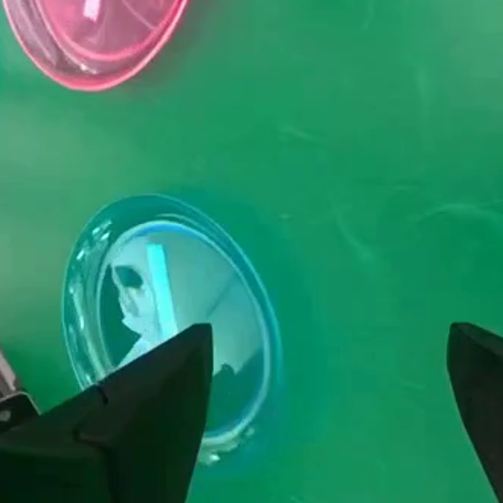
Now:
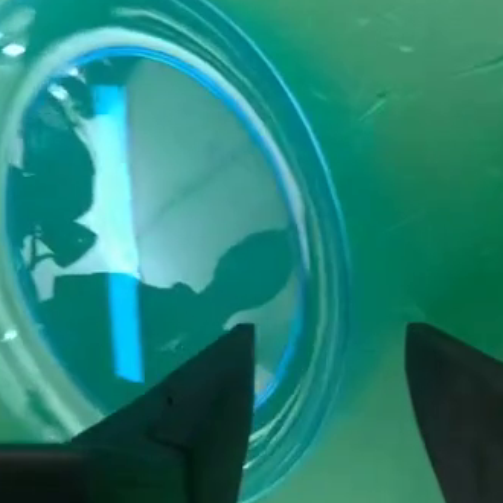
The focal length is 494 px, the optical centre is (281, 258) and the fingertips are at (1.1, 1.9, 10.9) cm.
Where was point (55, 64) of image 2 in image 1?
[126, 239]
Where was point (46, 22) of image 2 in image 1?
[120, 222]
